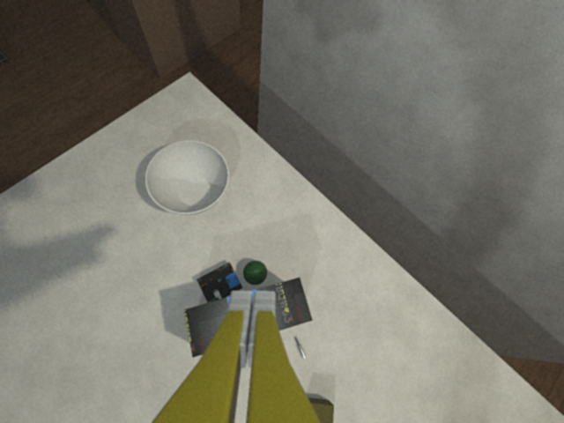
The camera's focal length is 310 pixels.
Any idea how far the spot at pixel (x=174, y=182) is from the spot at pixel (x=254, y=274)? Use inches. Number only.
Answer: 9.4
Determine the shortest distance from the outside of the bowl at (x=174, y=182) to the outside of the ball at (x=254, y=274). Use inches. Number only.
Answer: 4.6
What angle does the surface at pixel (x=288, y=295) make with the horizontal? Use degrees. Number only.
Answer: 0
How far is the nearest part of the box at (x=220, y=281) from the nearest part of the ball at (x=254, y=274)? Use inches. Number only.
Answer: 0.4
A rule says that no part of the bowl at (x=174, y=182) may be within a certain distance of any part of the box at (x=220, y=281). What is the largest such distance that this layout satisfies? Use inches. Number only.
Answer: 3.9
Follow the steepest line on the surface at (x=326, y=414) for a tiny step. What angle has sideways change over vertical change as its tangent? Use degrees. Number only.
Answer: 90
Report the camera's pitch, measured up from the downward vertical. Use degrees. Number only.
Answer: 21
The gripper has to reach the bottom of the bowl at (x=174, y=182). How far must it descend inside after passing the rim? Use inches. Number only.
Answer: 2.6
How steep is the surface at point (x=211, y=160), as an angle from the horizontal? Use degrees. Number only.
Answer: 61
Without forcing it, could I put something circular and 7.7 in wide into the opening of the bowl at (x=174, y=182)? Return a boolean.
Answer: False
